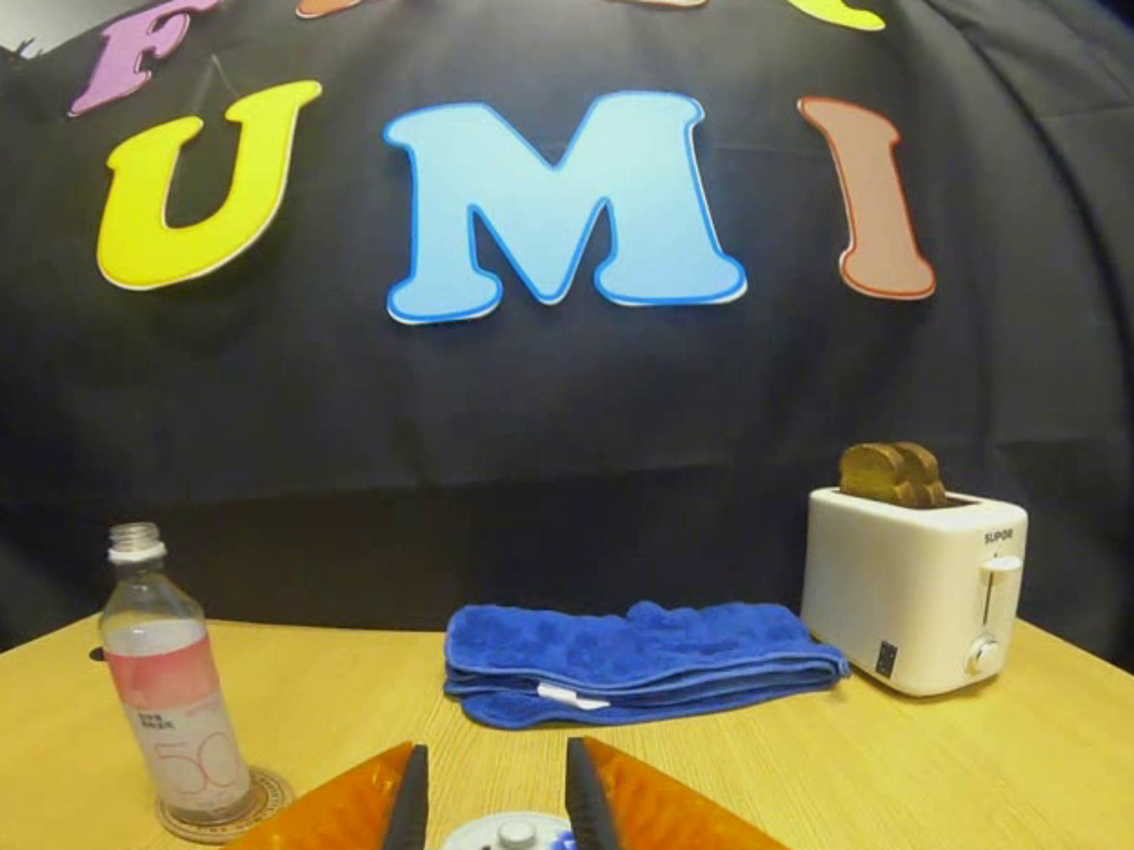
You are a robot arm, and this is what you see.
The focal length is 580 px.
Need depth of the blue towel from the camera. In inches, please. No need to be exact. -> 18
